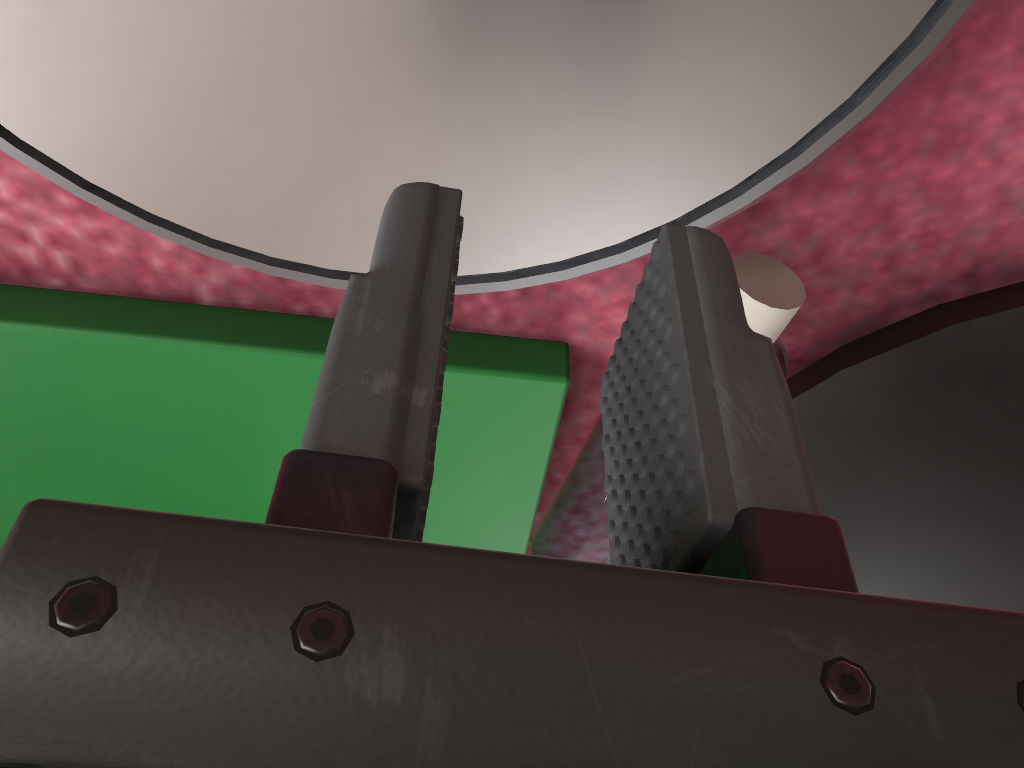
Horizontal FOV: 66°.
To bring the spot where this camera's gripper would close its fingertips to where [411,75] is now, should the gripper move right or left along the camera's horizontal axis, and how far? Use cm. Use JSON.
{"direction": "left", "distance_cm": 2.4}

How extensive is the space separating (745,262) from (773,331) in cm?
2.0

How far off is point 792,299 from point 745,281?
0.013m

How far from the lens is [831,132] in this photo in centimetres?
16.0

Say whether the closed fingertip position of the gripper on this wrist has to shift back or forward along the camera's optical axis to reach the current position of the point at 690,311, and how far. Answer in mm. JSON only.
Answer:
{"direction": "back", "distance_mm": 25}

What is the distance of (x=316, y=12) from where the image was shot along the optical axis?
0.145 meters

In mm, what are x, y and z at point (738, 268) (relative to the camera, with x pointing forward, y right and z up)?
(210, 60, 31)

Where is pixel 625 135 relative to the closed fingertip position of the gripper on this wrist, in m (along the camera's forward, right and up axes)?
(0.031, 0.019, 0.037)

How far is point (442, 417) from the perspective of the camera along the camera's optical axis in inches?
10.42

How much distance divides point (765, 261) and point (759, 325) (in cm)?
2.0

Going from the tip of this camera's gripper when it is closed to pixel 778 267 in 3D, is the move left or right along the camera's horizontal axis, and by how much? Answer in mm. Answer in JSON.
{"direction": "right", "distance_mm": 68}

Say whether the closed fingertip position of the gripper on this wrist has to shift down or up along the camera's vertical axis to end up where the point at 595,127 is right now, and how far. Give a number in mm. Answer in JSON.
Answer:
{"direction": "up", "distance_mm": 38}

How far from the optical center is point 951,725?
0.065 m

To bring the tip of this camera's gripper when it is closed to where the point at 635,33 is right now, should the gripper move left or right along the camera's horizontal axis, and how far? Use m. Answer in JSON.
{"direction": "right", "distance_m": 0.018}

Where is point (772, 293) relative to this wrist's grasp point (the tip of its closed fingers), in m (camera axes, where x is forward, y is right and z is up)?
(0.076, 0.063, 0.009)

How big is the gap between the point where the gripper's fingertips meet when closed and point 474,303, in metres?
0.121

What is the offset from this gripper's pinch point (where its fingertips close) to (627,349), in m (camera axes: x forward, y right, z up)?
(-0.001, 0.014, -0.009)

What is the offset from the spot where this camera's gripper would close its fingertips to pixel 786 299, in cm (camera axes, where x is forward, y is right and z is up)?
(7.6, 6.7, 0.8)

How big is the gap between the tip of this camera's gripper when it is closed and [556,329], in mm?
127

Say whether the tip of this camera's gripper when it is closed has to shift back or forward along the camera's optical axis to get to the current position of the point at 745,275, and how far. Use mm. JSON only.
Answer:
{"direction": "forward", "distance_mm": 78}
